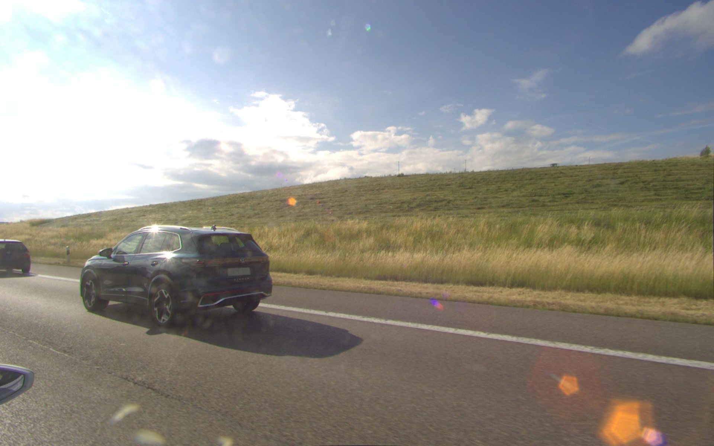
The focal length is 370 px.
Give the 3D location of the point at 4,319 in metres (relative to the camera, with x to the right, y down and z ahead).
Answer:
(-6.34, 1.54, 6.56)

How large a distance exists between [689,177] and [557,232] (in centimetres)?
3062

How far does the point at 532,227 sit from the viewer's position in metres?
23.6

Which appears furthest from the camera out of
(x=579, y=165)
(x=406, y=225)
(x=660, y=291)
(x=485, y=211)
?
(x=579, y=165)

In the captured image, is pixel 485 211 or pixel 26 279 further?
pixel 485 211

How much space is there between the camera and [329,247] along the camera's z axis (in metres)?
21.6

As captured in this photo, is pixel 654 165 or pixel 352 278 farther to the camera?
pixel 654 165

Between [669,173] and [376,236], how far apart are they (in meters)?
40.9

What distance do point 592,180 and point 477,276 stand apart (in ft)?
138

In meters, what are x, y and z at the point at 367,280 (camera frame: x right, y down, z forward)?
(0.39, 1.78, 13.38)

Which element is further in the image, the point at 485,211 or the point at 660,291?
the point at 485,211

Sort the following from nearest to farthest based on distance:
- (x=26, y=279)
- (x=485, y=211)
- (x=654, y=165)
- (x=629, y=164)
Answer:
(x=26, y=279) → (x=485, y=211) → (x=654, y=165) → (x=629, y=164)

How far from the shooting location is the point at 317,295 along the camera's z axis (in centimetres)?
956

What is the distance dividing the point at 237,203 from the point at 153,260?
72.6 metres

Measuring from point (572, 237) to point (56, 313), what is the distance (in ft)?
68.4

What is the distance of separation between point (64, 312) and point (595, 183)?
1921 inches

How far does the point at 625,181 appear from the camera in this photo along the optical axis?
40491mm

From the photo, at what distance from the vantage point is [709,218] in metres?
19.7

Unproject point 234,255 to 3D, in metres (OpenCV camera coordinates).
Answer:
(-1.94, 0.40, 5.77)

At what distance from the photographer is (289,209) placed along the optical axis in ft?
175

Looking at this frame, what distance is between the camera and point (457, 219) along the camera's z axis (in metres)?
30.9

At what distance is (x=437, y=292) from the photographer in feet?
31.4

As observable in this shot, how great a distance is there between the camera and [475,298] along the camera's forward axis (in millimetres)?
8783
